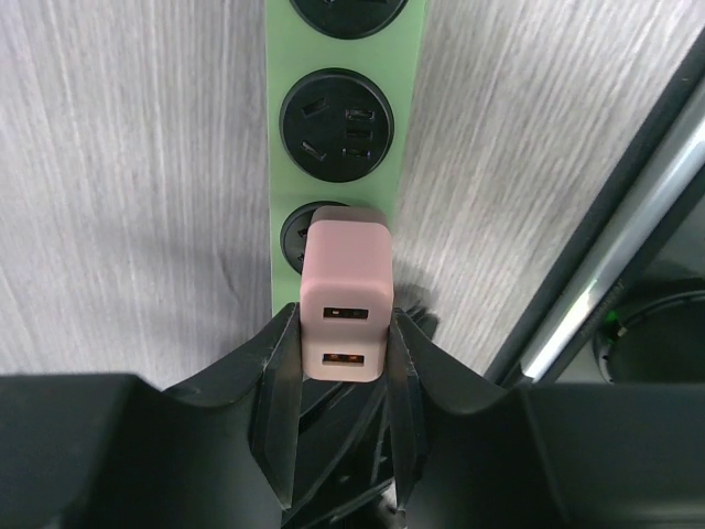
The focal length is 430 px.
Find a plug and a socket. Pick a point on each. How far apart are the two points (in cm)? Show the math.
Plug: pixel (346, 278), depth ≈ 12.2 cm
Socket: pixel (336, 120), depth ≈ 13.4 cm
Offset in the image plane ≈ 4.9 cm
Depth offset = 13.4 - 12.2 = 1.2 cm
Distance = √(offset in the image plane² + depth offset²) = √(4.9² + 1.2²) = 5.0 cm
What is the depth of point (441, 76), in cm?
15.3
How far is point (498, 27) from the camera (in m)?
0.142
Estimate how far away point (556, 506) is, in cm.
2.9
